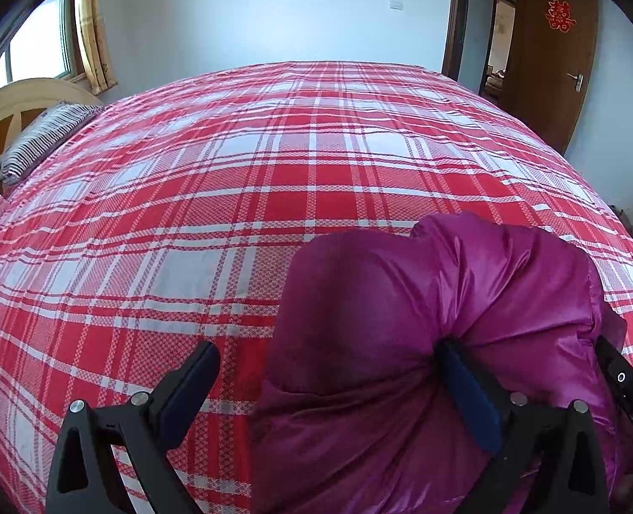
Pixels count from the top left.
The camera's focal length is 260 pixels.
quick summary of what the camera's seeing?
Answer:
Black grippers are over a bed with a red and white plaid cover, one of them holding a puffy purple item, with a window and an open door in the background.
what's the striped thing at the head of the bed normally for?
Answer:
Resting your head on
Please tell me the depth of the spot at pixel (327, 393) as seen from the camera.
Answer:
8.8cm.
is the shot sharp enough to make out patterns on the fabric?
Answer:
Yes, the image is fairly sharp and the fabric patterns are clear.
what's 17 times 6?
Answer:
17 times 6 is 102.
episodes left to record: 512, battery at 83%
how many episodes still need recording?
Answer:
There are 512 episodes left to record.
